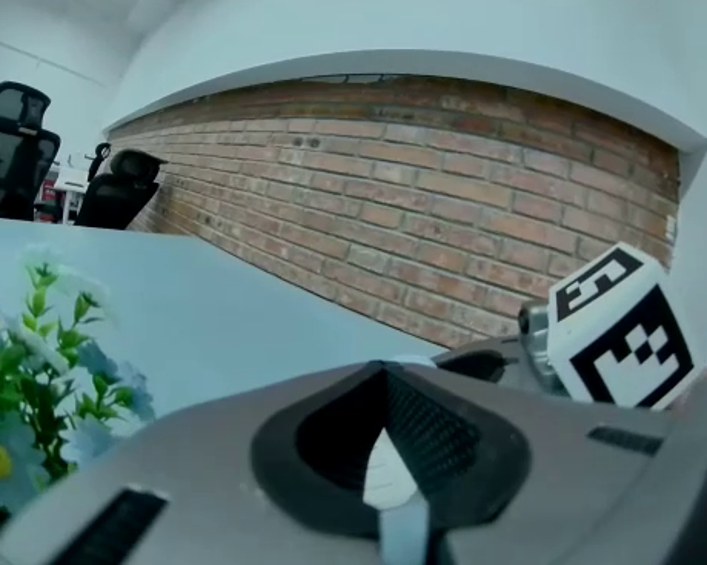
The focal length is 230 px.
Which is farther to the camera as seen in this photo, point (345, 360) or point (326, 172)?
point (326, 172)

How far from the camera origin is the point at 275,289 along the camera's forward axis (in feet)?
2.097

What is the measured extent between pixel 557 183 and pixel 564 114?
0.201 meters

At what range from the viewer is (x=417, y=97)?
50.0 centimetres

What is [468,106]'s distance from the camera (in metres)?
0.447

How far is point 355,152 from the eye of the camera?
1.945 feet

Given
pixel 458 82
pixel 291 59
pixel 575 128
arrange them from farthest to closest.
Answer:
1. pixel 291 59
2. pixel 458 82
3. pixel 575 128

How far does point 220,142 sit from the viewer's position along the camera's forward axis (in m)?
0.859

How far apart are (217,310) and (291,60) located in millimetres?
730

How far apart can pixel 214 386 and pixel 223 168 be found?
0.916m

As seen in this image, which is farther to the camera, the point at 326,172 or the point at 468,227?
the point at 326,172

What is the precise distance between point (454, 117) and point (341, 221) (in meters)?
0.416

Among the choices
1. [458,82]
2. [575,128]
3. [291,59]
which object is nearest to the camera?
[575,128]

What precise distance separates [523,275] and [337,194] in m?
0.528

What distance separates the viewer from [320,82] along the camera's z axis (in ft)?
2.052

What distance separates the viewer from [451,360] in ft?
0.597

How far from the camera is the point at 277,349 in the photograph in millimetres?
377

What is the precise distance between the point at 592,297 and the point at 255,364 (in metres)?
0.368

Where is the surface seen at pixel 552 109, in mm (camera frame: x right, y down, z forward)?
(492, -423, 352)

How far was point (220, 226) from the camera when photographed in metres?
0.857

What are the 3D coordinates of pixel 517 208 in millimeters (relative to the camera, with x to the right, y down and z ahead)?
(375, -164, 434)

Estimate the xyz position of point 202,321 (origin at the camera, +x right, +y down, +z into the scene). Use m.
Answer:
(-0.259, 0.072, 0.375)

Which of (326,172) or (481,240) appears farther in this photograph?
(326,172)
